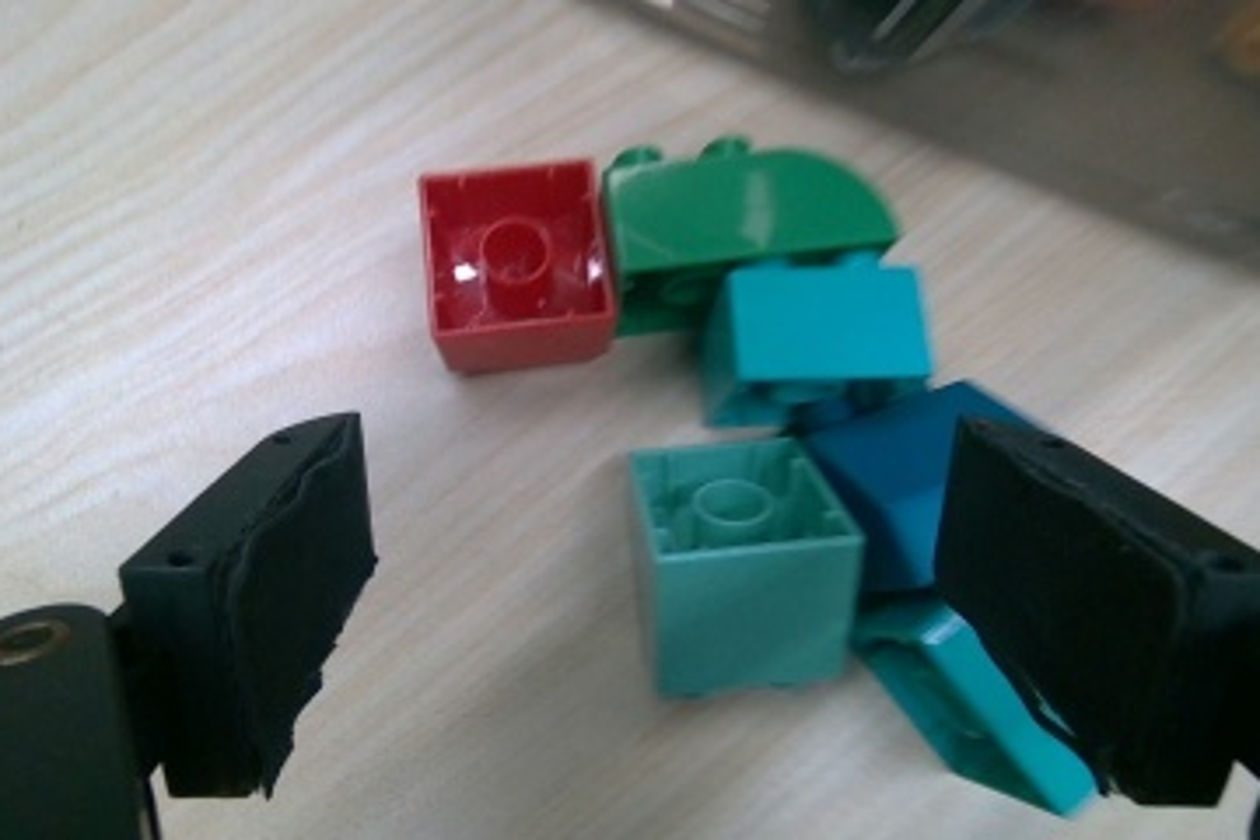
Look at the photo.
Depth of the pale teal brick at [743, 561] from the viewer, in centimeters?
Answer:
Somewhere near 11.4 centimeters.
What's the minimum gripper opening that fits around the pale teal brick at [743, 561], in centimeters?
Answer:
Approximately 3.3 centimeters.
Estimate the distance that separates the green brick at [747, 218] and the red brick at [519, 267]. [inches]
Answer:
Somewhere around 1.7 inches.
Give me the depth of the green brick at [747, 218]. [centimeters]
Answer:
Roughly 12.6 centimeters.
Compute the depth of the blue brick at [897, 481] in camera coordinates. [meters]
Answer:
Around 0.119 meters.
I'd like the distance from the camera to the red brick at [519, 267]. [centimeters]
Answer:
About 14.1 centimeters.
